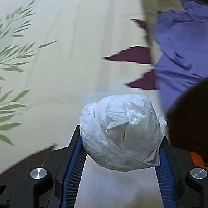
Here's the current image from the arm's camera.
what depth is the balled-up white plastic bag at (x=123, y=133) at
Give it in meters.
Answer: 0.095
how wide the balled-up white plastic bag at (x=123, y=133) is (meters)?
Answer: 0.038
